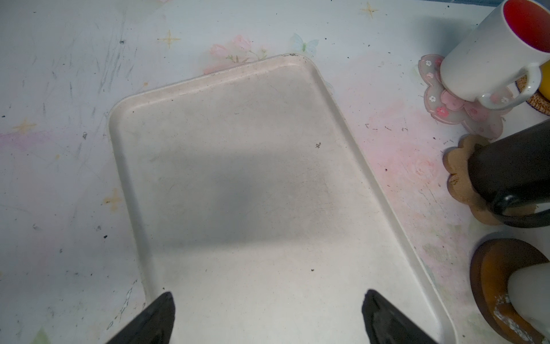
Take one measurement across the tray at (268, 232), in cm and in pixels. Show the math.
Actual size ≈ 27.8 cm
Opposite edges: (138, 256), (383, 194)
Size in the image = √((383 - 138)² + (256 - 194)²) = 253 px
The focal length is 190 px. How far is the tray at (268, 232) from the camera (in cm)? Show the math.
Distance = focal length · actual size / size in the image = 190 · 27.8 / 253 = 20.9 cm
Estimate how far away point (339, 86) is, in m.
0.277
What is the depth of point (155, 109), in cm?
23.9
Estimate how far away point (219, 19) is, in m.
0.283
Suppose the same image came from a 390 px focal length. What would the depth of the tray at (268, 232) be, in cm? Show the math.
Distance = focal length · actual size / size in the image = 390 · 27.8 / 253 = 42.9 cm
